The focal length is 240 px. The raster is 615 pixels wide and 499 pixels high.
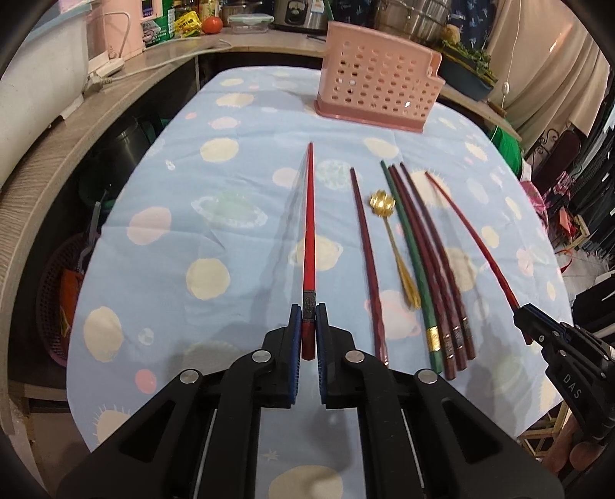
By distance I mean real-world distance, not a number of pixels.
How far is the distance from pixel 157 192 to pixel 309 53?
0.512m

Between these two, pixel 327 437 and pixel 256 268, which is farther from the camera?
pixel 256 268

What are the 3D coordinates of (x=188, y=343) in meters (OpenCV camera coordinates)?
(-0.085, 0.067, 0.142)

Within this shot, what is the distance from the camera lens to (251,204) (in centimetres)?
20.8

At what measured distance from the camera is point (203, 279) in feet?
0.547

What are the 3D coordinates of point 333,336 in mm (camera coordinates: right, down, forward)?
(10, 34, 87)

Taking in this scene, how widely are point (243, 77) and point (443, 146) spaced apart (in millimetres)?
396

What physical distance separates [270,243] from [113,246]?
0.151m

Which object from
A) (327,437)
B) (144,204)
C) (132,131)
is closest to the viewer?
(327,437)

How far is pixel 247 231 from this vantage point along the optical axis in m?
0.193

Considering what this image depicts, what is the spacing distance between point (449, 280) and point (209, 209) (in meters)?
0.234

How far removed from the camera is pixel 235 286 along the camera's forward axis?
0.554 ft

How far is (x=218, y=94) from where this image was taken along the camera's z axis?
31.8 cm

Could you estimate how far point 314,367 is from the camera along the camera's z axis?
0.486 ft

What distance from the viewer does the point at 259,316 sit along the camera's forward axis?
161 millimetres

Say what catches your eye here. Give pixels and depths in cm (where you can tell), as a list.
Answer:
- gold flower-headed spoon (396, 246): 20.8 cm
- wooden counter (58, 127)
- pink perforated utensil basket (379, 92): 26.9 cm
- bright red chopstick (308, 230)
- green chopstick (417, 265): 19.8 cm
- dark red chopstick (367, 261): 19.4 cm

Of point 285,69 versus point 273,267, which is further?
point 285,69

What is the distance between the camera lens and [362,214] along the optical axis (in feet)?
0.714
